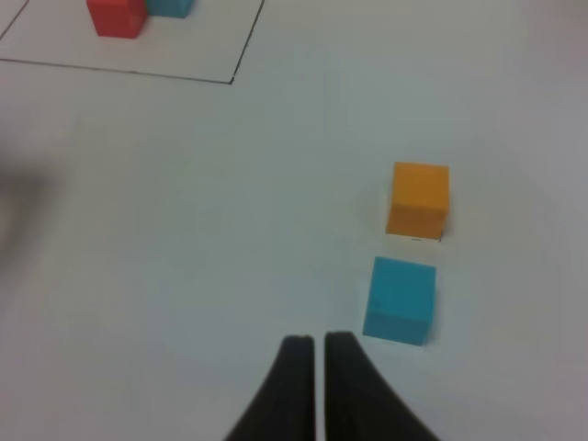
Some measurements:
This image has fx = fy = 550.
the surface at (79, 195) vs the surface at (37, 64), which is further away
surface at (37, 64)
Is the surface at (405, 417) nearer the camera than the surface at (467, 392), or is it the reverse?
surface at (405, 417)
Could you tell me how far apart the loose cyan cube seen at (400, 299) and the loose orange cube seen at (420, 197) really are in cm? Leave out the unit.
8.4
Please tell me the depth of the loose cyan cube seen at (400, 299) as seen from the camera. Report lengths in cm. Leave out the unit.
35.2
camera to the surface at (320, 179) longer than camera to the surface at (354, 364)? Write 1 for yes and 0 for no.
1
